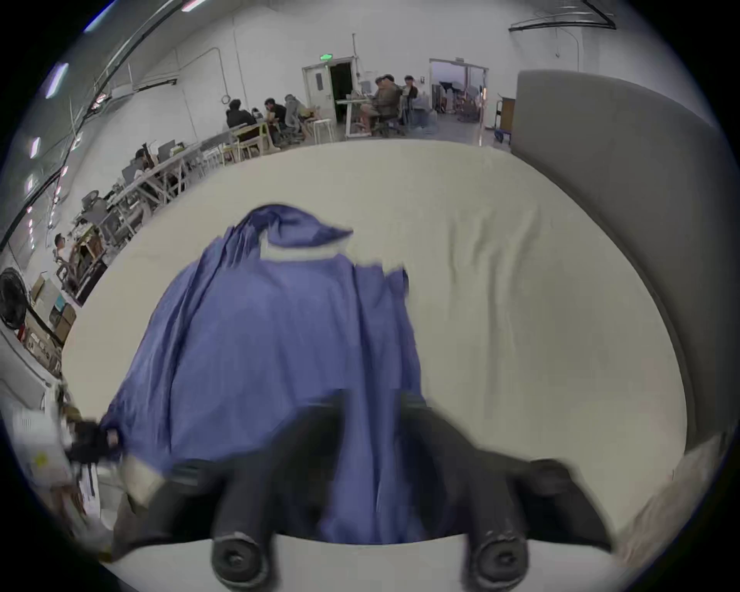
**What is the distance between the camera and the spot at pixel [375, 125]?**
Approximately 3412mm

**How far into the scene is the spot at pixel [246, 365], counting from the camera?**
Approximately 223mm

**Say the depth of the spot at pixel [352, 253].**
Approximately 351mm

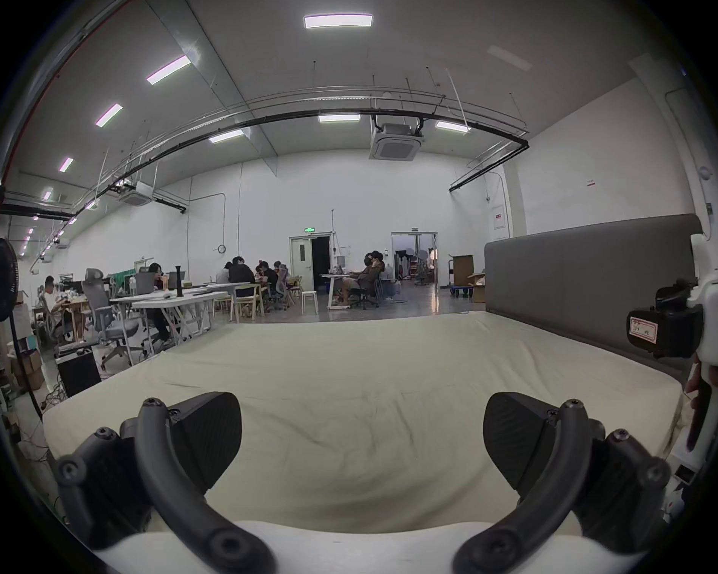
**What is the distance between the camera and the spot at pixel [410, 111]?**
Approximately 3008mm

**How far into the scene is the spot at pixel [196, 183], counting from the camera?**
Approximately 6492mm

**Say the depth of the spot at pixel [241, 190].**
Approximately 6724mm

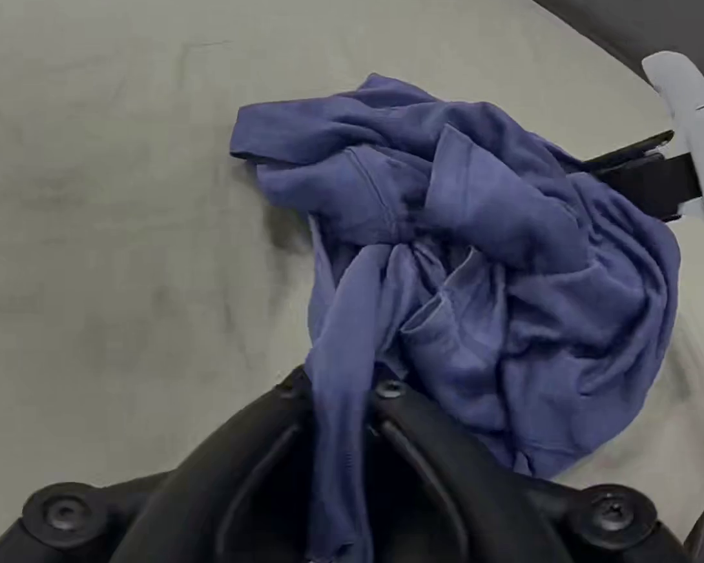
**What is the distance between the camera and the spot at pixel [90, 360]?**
Approximately 146mm

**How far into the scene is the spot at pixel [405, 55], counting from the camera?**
Approximately 346mm

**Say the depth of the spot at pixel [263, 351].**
Approximately 170mm

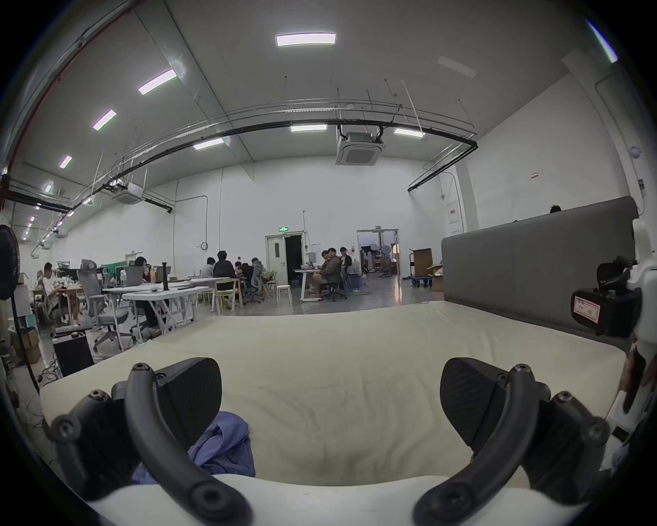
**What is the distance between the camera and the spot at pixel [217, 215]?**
Approximately 6970mm

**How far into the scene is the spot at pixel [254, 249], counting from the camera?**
Approximately 7089mm

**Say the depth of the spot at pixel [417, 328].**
Approximately 903mm

